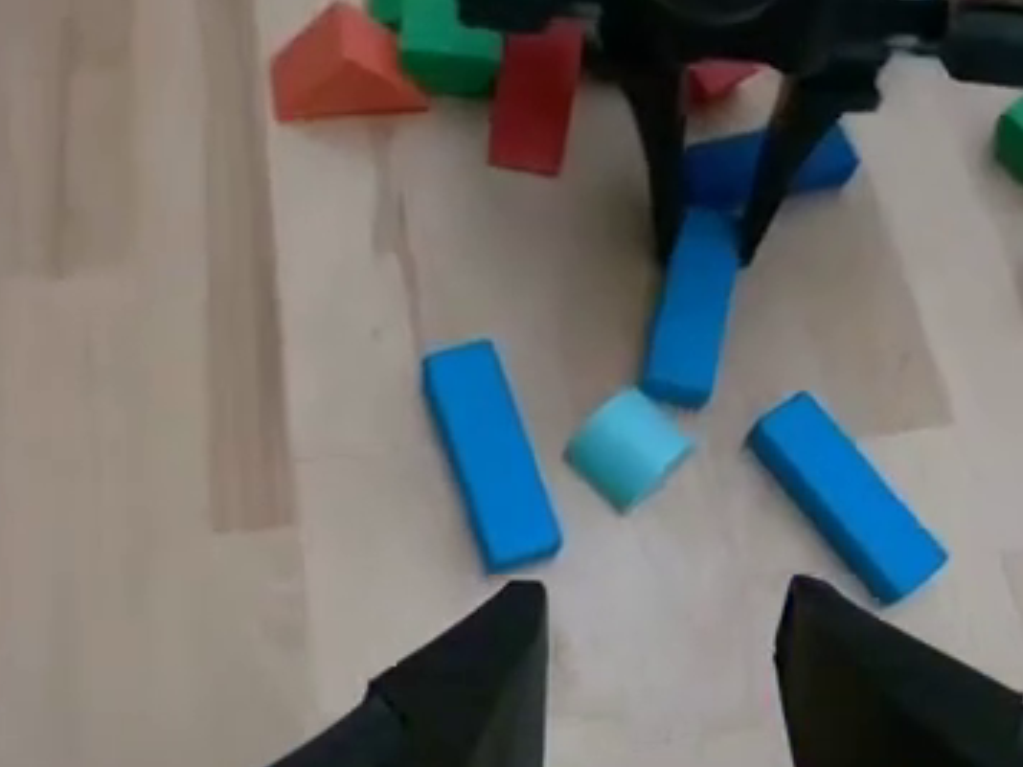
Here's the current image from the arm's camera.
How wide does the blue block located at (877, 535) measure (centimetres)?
roughly 2.7cm
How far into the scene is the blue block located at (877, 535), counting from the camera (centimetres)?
roughly 30.8cm
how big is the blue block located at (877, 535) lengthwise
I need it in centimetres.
roughly 7.4cm
